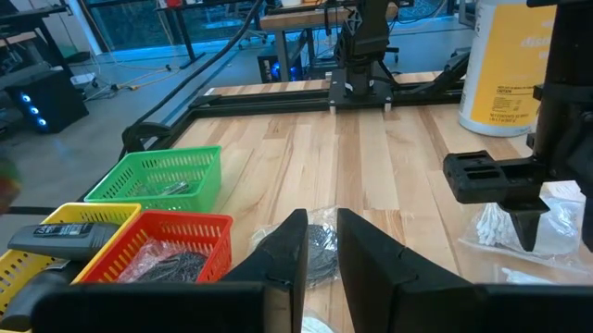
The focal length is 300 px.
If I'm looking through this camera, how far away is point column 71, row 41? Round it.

4.19 meters

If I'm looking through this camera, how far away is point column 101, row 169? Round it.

2.33 meters

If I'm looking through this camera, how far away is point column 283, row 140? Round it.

0.55 meters

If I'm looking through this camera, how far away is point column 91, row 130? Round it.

2.99 meters

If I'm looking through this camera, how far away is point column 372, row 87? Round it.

0.60 meters

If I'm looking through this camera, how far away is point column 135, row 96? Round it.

3.69 meters

